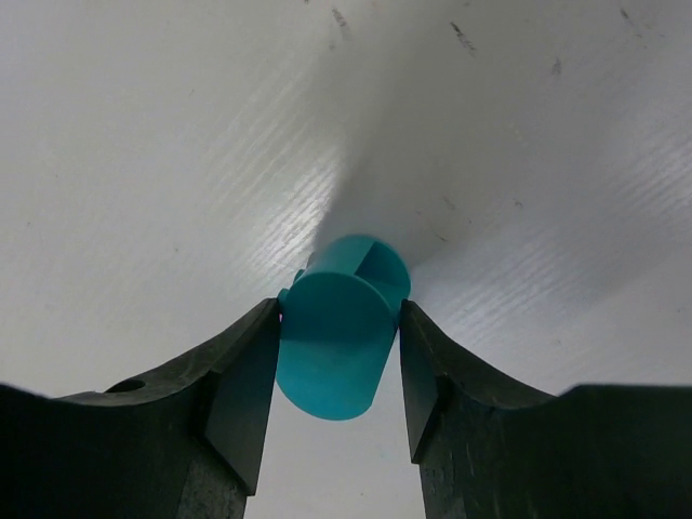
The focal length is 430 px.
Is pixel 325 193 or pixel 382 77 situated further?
pixel 325 193

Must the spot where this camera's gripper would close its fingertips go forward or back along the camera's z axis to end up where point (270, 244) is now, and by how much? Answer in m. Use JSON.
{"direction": "forward", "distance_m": 0.020}

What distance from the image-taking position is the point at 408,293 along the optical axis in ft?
0.531

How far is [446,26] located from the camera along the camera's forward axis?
125mm

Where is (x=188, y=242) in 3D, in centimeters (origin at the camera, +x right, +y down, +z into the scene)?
(-7.0, -0.6, 17.7)

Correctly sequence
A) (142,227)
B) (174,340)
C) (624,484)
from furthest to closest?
1. (174,340)
2. (142,227)
3. (624,484)

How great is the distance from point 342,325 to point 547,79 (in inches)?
3.84

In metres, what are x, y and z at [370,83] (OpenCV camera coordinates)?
(0.005, -0.056, 0.136)

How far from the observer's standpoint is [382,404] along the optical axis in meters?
0.194

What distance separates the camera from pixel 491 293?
0.523 ft

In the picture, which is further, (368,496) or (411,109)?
(368,496)

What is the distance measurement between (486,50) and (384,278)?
0.269 feet

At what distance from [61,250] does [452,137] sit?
0.179m

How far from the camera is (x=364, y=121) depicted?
0.141 m

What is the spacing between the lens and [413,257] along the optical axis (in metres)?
0.160

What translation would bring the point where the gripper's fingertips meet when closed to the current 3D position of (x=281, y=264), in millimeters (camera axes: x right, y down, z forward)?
(-24, -16, 23)

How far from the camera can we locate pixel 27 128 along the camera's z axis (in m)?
0.168

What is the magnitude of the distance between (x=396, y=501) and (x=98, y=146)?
21.9cm

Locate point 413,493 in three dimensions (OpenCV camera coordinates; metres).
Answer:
(0.030, 0.122, 0.217)

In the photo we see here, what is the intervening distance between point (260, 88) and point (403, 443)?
0.168 m

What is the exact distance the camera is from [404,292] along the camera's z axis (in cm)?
16.0

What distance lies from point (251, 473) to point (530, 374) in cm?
11.7

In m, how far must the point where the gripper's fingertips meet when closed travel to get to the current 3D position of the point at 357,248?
0.023

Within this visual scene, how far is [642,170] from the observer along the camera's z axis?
0.131 metres

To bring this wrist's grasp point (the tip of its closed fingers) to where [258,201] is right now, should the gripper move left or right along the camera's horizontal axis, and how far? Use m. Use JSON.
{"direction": "left", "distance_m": 0.031}

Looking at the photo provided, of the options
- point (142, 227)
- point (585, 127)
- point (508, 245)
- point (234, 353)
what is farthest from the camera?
point (142, 227)

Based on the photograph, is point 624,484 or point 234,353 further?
point 234,353
